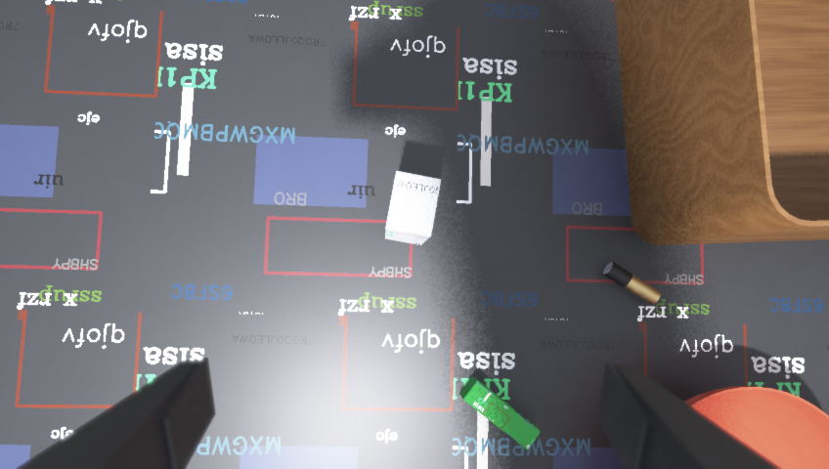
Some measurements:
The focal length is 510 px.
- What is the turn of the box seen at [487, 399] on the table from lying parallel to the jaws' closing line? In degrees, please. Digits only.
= 38
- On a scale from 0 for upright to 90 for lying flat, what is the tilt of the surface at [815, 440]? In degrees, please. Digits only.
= 28
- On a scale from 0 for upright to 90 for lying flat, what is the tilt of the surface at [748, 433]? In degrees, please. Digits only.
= 48
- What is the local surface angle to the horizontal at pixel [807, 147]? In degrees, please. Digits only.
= 0
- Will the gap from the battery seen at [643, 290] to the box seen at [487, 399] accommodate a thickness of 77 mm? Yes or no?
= Yes
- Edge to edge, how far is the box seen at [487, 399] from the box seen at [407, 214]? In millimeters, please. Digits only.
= 122
